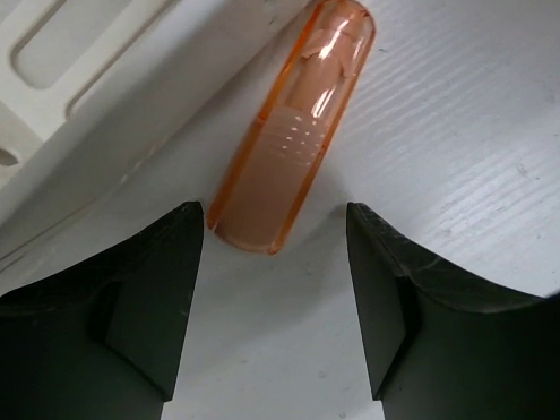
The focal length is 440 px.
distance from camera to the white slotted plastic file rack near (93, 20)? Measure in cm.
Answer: Somewhere near 13.8 centimeters.
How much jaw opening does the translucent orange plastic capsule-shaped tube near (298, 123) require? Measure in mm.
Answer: That'd be about 25 millimeters.
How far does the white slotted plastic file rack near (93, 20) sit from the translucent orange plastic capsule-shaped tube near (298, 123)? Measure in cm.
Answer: My estimate is 7.2 centimeters.
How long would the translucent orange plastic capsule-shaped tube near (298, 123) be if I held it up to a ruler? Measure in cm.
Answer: 8.7 centimeters.
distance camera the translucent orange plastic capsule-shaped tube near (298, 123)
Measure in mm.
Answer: The translucent orange plastic capsule-shaped tube near (298, 123) sits about 135 millimeters away.
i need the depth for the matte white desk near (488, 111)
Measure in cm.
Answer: It's about 14.5 centimeters away.
